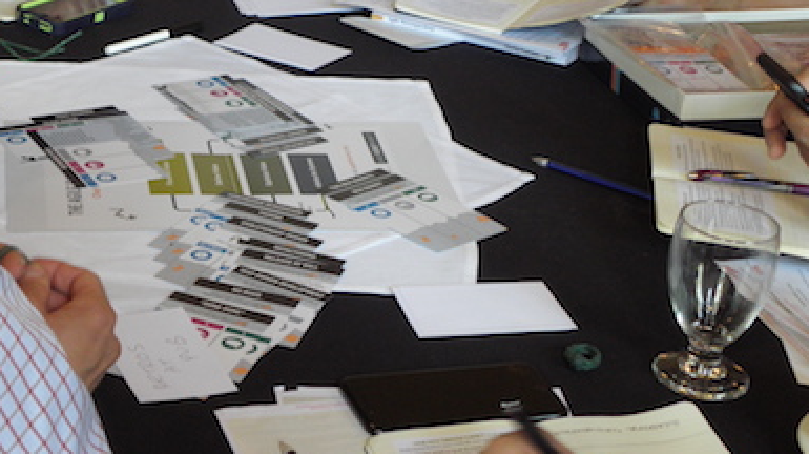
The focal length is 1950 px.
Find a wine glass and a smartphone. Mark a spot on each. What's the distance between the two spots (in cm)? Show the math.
Wine glass: pixel (715, 293), depth ≈ 124.3 cm
Smartphone: pixel (450, 396), depth ≈ 121.8 cm
Gap across the image ≈ 18.2 cm
Depth gap = 124.3 - 121.8 = 2.5 cm
Total distance = √(gap across the image² + depth gap²) = √(18.2² + 2.5²) = 18.4 cm
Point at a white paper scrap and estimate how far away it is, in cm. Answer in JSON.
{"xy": [482, 310], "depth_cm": 131.4}
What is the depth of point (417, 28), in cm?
182.3
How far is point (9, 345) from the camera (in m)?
0.992
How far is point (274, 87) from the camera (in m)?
1.653
